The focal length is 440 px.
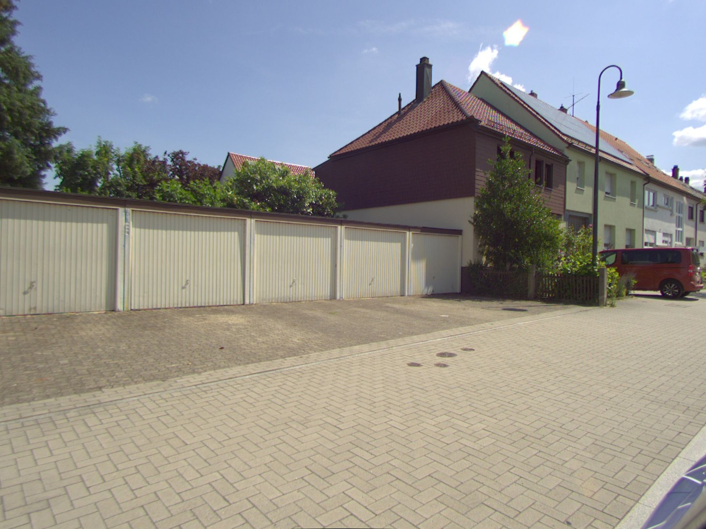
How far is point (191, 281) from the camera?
10329 millimetres

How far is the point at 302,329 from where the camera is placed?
796 centimetres

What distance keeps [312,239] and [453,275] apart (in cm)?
665

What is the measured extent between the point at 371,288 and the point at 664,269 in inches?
453

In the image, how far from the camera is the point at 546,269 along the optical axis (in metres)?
15.1

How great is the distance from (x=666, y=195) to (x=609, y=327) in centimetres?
2897

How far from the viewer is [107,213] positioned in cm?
920

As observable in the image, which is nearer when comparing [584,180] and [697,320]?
[697,320]

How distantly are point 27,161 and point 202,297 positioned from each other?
7381 mm

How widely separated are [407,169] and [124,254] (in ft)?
42.1

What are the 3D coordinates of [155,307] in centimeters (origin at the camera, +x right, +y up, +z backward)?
(-446, -93, -980)

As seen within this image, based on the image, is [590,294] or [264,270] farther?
[590,294]

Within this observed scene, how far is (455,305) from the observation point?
12.3m

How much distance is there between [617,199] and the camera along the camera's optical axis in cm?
2563

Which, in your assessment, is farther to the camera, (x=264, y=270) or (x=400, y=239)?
(x=400, y=239)

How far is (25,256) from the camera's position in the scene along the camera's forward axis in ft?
27.2

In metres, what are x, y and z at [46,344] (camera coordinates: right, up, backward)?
(-4.34, -1.09, -6.12)

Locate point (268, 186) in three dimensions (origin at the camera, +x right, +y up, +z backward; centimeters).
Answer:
(-352, 313, -1810)

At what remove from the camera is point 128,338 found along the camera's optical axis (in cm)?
673

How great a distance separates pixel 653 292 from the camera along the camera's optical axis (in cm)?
1822

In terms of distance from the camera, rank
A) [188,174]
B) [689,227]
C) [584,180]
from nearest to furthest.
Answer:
[584,180] < [188,174] < [689,227]

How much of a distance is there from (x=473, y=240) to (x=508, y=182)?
239cm

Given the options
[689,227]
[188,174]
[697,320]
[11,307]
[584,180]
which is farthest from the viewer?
[689,227]
